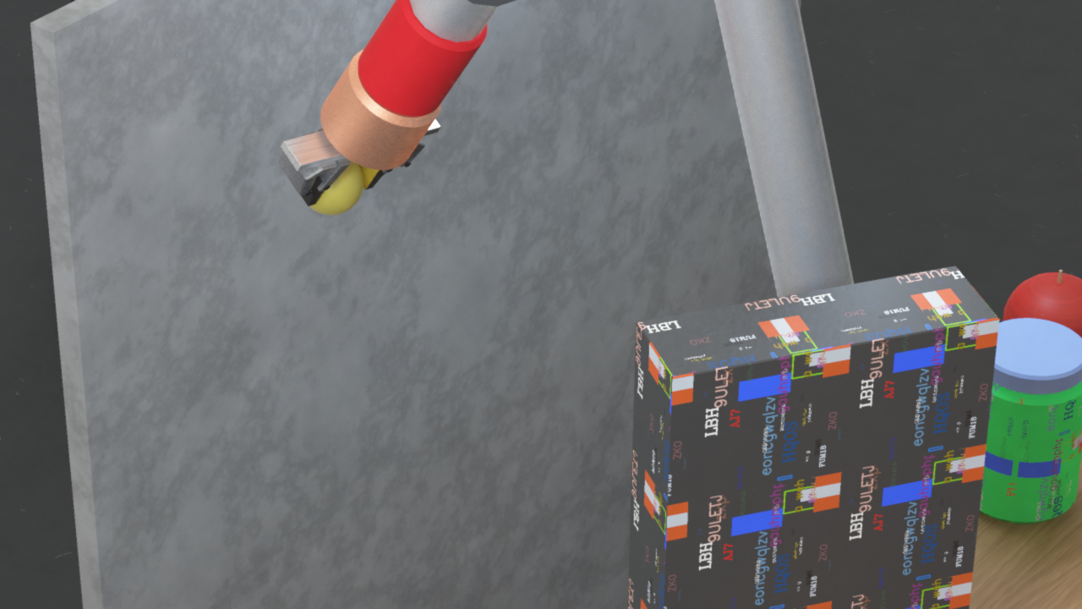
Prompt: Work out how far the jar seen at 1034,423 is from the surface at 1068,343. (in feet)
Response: 0.2 ft.

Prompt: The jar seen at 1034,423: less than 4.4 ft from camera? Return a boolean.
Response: False

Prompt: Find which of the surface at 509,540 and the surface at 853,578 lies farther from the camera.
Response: The surface at 509,540.

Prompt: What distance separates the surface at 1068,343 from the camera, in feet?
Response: 6.9 ft.

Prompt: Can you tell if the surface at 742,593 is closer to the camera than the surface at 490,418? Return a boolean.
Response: True

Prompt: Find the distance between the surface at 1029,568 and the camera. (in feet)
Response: 6.8 ft.

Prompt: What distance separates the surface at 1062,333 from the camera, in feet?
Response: 6.9 ft.

